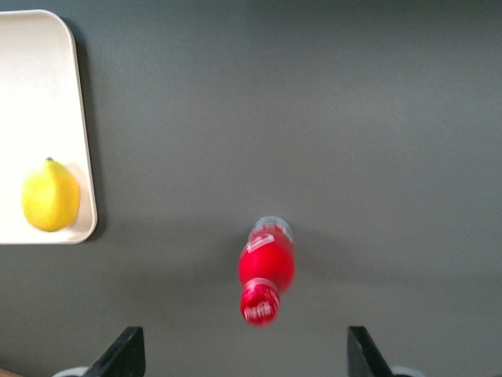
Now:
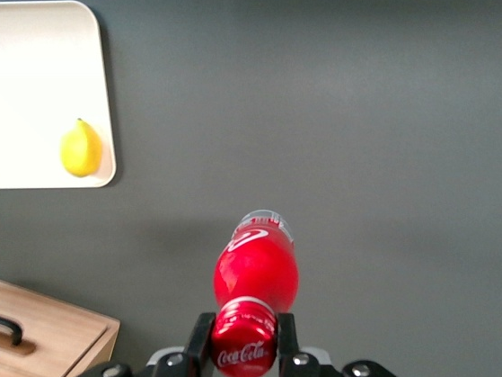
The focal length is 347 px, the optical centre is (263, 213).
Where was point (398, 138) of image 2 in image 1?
[467, 179]
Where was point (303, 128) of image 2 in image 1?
[339, 167]
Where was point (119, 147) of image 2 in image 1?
[101, 192]
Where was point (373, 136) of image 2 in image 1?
[433, 177]
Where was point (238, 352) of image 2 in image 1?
moved
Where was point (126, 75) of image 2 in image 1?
[109, 102]
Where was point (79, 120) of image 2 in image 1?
[49, 160]
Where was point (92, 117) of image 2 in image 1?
[66, 155]
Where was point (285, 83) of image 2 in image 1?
[314, 109]
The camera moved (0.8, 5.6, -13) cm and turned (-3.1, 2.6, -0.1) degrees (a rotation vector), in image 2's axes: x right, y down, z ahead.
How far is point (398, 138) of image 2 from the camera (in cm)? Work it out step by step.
Match in image 1: (467, 179)
Lens distortion: small
Corrected for the turn = (467, 179) rotated by (3.1, -2.6, 0.1) degrees = (448, 161)
Parallax in x = 448 − 398 = 50 px
Pixels from centre = 448 − 263 = 185 px
Depth = (focal length × move right − pixels from centre × move ahead) ÷ parallax = (347 × 0.8 − 185 × (-13)) ÷ 50 = (277.6 − (-2405)) ÷ 50 = 2682.6 ÷ 50 = 53.7 cm
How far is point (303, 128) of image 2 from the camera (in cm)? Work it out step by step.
Match in image 1: (339, 167)
Lens distortion: small
Corrected for the turn = (339, 167) rotated by (3.1, -2.6, 0.1) degrees = (323, 148)
Parallax in x = 323 − 303 = 20 px
Pixels from centre = 323 − 263 = 60 px
Depth = (focal length × move right − pixels from centre × move ahead) ÷ parallax = (347 × 0.8 − 60 × (-13)) ÷ 20 = (277.6 − (-780)) ÷ 20 = 1057.6 ÷ 20 = 52.9 cm
